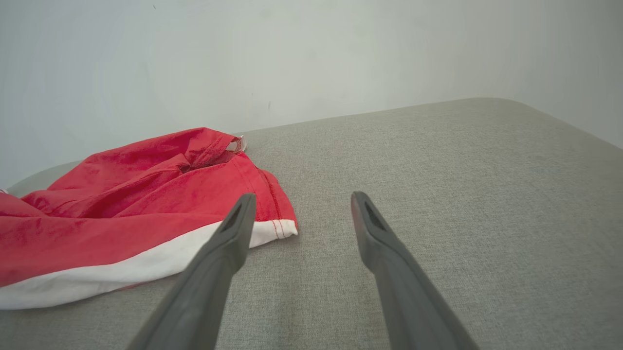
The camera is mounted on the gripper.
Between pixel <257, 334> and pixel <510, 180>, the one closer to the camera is pixel <257, 334>.
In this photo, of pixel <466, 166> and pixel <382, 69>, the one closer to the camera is pixel <466, 166>.
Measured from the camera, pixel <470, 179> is 24 cm away.
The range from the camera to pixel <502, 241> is 18 cm.
